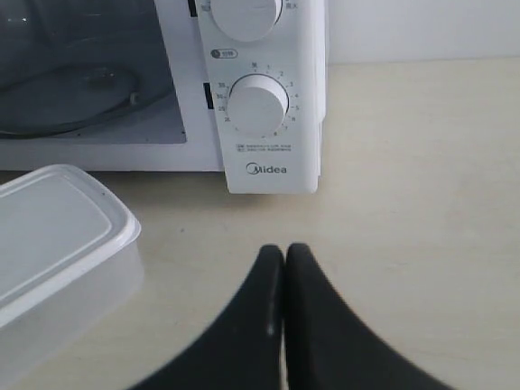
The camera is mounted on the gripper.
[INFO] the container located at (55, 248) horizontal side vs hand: Left.
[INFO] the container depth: 30.8cm.
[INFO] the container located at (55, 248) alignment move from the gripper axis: 15.6cm left, then 9.4cm down.
